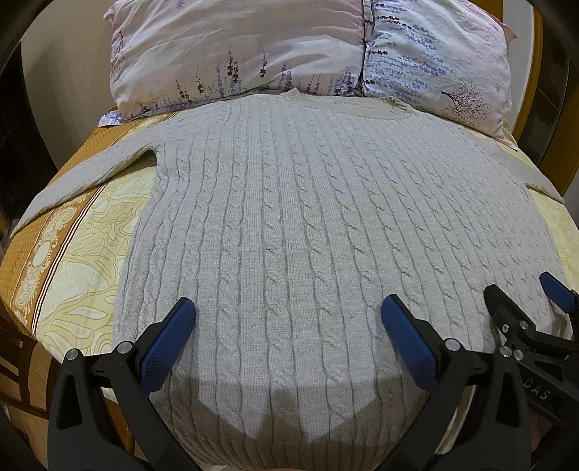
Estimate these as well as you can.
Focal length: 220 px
Operator: Give me the range from the camera to the spot at pixel (394,119).
Options: 45.6 in | 5.6 in | 11.3 in | 22.7 in
Robot: 11.3 in
Operator: I need to know: is the spot at pixel (329,150) nearer the camera than the spot at pixel (195,125) is?
Options: No | Yes
Robot: Yes
Operator: I'd like the distance from the camera to the spot at pixel (258,361).
Options: 6.9 in | 3.9 in
Robot: 3.9 in
Operator: What is the distance between the camera and the spot at pixel (187,107)?
Options: 14.1 in | 6.5 in
Robot: 14.1 in
Operator: Now determine: the spot at pixel (315,329) or the spot at pixel (408,182), which is farther from the camera?
Options: the spot at pixel (315,329) | the spot at pixel (408,182)
Robot: the spot at pixel (408,182)
